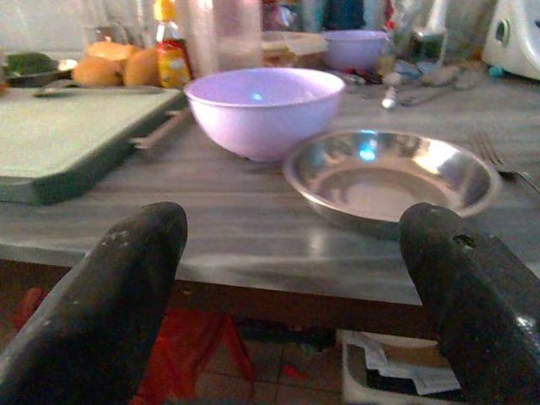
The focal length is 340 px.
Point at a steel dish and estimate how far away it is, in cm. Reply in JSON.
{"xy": [390, 177], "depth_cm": 27.3}
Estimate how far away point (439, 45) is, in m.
0.619
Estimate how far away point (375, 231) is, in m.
0.208
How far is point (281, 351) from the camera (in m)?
0.918
